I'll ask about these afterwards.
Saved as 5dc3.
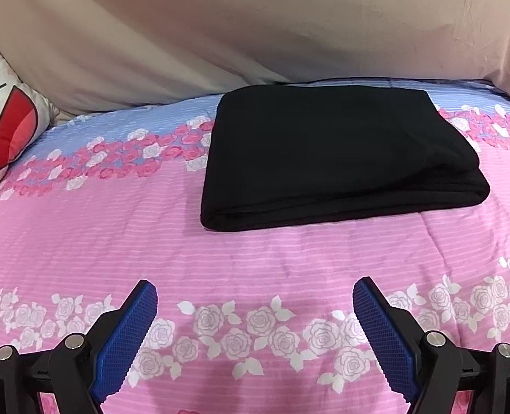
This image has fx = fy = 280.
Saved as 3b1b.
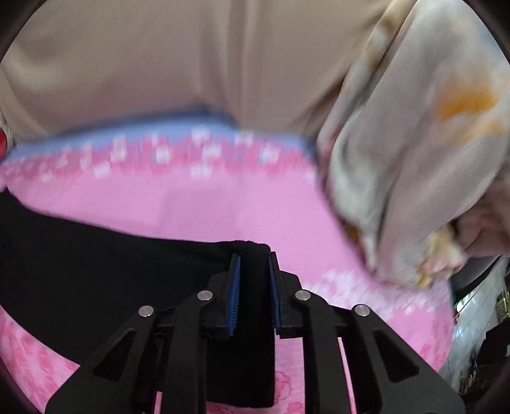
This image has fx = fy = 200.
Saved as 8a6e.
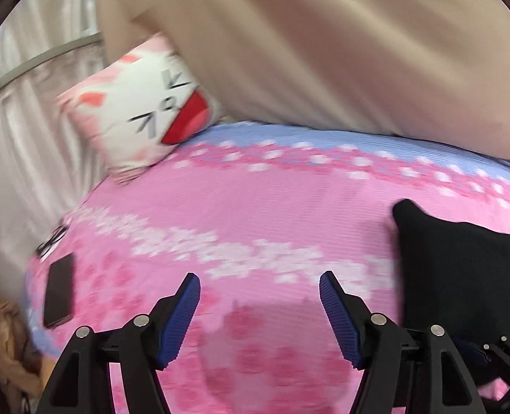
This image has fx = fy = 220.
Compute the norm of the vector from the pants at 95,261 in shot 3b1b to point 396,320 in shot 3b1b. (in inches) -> 14.8 inches.
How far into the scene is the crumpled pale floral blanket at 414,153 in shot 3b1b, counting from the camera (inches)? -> 7.3 inches.
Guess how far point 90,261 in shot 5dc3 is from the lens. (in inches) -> 9.6 inches.
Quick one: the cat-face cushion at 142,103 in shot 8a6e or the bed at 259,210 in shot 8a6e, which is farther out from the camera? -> The cat-face cushion.
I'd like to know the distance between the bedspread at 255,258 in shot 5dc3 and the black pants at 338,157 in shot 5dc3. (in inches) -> 4.7 inches.
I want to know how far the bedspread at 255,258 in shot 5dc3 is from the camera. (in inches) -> 9.1 inches.
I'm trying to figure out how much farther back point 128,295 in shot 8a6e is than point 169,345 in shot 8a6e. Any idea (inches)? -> 6.9 inches.
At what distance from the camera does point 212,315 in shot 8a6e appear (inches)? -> 8.4 inches.
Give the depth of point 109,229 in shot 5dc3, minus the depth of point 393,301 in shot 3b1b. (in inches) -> 2.8 inches.
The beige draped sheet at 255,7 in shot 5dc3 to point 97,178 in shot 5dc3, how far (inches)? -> 12.4 inches.
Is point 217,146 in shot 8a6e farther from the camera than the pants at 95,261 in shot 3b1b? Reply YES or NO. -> YES.
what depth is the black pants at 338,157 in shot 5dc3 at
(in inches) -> 9.8 inches.
